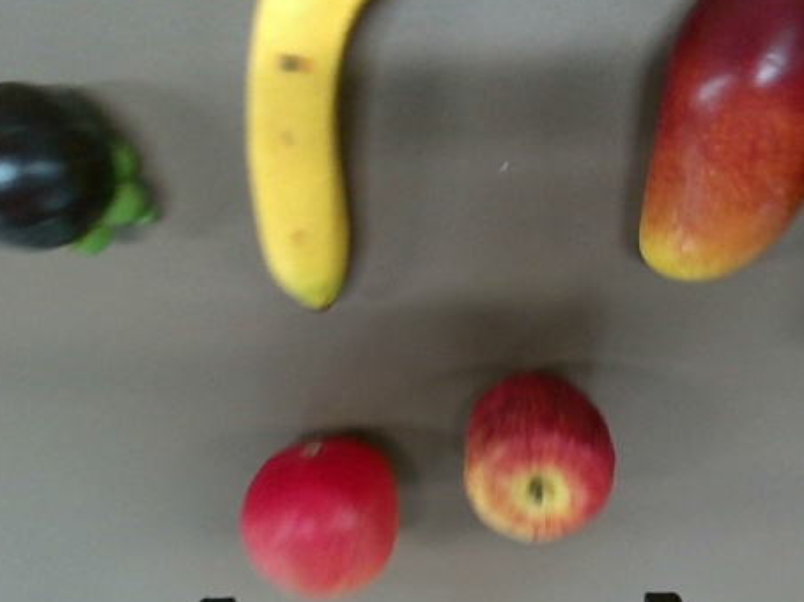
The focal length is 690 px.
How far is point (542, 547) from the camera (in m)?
0.402
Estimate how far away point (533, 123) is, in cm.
28.0
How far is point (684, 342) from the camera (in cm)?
32.9
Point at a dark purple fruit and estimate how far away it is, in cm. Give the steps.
Position in the image: (23, 167)
Edge pixels: (37, 250), (56, 89)
Size in the image = sqrt((56 - 37)**2 + (250 - 89)**2) = 162 px
Physical size ~ 6.3 cm
Depth = focal length * physical size / size in the image = 690 * 6.3 / 162 = 26.8 cm
